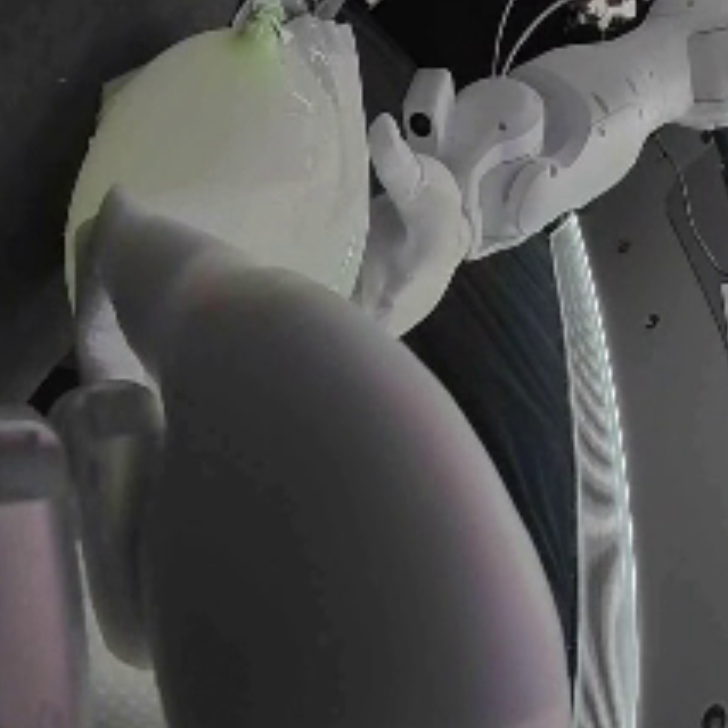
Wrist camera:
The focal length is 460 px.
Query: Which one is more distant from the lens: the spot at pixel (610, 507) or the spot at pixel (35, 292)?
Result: The spot at pixel (610, 507).
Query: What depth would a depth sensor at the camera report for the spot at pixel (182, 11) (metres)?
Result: 0.20 meters.
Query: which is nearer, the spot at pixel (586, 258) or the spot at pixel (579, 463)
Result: The spot at pixel (579, 463).
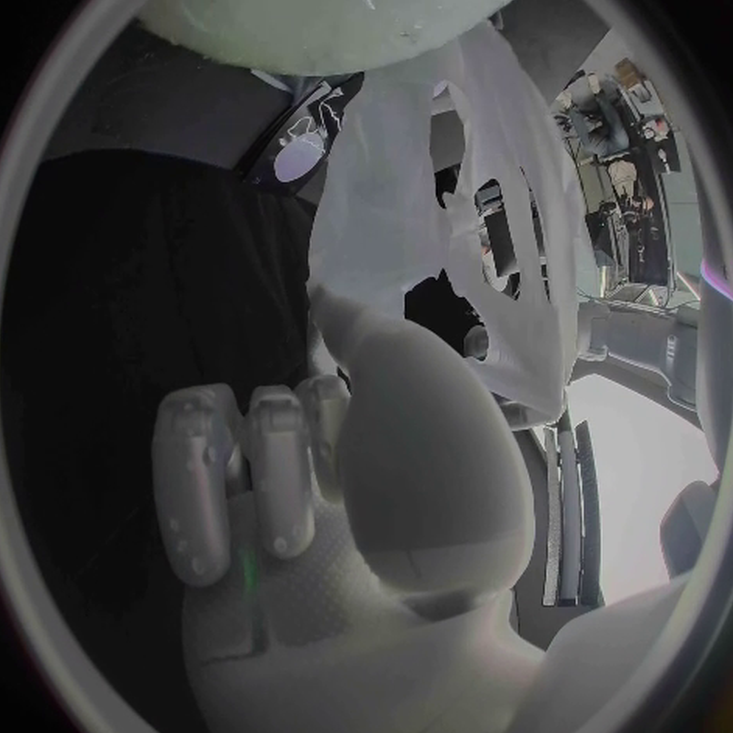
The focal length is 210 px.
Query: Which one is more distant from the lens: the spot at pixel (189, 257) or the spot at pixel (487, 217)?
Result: The spot at pixel (487, 217).
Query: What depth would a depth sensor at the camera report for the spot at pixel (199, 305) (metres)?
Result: 0.39 meters.
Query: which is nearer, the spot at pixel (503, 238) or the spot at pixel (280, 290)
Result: The spot at pixel (280, 290).
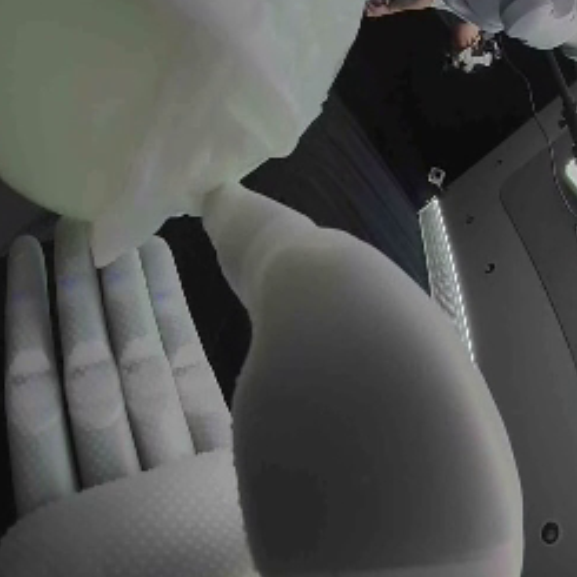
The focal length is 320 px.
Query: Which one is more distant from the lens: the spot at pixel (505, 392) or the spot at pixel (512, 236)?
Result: The spot at pixel (512, 236).
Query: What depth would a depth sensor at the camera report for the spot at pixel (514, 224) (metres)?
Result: 1.81 meters.
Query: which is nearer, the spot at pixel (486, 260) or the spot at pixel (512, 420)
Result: The spot at pixel (512, 420).
